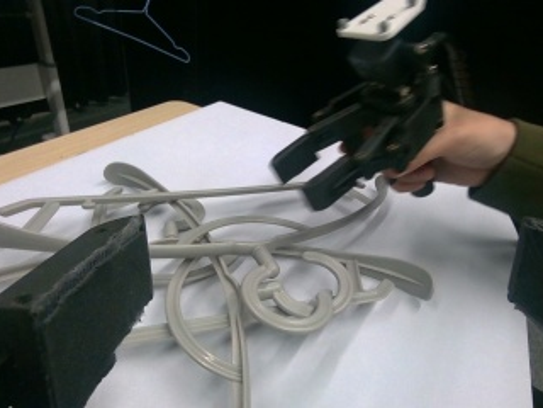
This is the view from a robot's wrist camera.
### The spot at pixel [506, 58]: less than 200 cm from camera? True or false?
True

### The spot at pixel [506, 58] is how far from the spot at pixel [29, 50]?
Approximately 190 cm

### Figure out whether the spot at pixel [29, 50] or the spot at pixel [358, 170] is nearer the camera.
The spot at pixel [358, 170]

